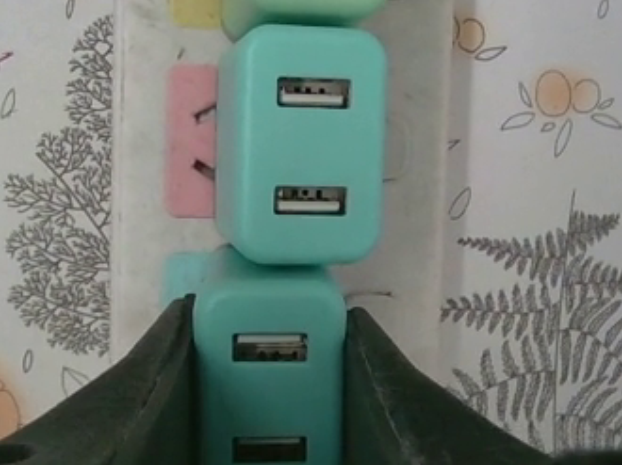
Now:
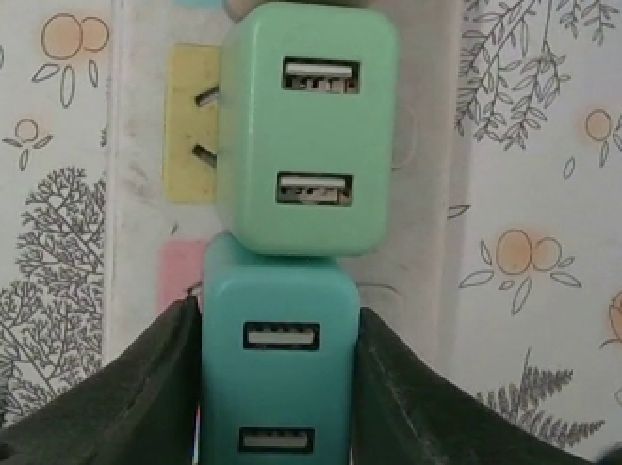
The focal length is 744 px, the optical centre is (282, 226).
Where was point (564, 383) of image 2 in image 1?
[611, 227]
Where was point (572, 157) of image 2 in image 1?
out of view
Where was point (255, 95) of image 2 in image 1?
moved
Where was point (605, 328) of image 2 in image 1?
out of view
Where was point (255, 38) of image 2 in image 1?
moved
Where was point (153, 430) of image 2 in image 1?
on the gripper
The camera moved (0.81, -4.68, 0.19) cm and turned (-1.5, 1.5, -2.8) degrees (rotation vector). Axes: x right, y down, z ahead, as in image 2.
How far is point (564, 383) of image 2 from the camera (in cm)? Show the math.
Same point in image 1: (611, 227)
Lens distortion: small
Corrected for the turn = (611, 227) rotated by (1.5, -1.5, 2.8) degrees = (588, 223)
Shift in y = 223 − 383 = -160 px
Pixels from centre = 223 − 226 = -3 px
Depth = (focal length × move down − pixels from centre × move ahead) / shift = (744 × (-4.68) − (-3) × 0.19) / (-160) = (-3481.92 − (-0.57)) / (-160) = -3481.35 / (-160) = 21.8 cm
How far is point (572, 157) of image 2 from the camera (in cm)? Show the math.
Same point in image 1: out of view, so can't triangulate
Depth by eye ≈ 20.8 cm
